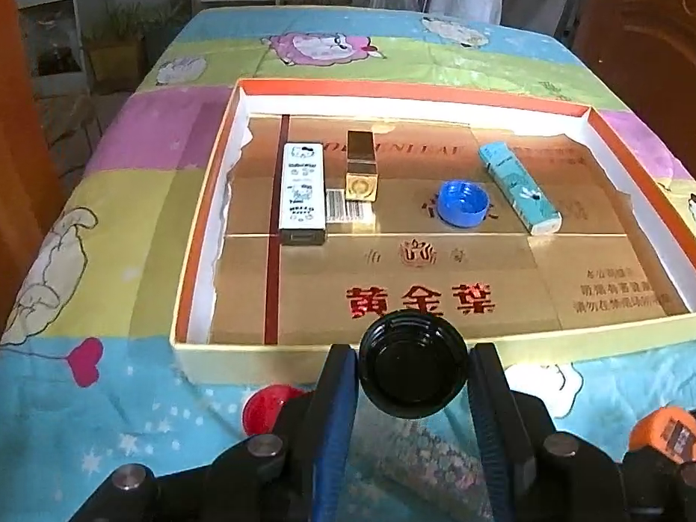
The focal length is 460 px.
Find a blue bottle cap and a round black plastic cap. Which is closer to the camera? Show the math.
Blue bottle cap: pixel (463, 203), depth ≈ 27.3 cm
Round black plastic cap: pixel (413, 363), depth ≈ 12.1 cm
Compare the depths: 12.1 < 27.3
Closer: round black plastic cap
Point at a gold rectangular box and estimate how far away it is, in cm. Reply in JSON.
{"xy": [362, 169], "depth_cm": 26.1}
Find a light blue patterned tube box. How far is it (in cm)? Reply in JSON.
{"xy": [519, 188], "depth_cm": 29.1}
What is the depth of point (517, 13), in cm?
153.9
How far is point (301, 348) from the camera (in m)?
0.165
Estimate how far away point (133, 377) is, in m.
0.169
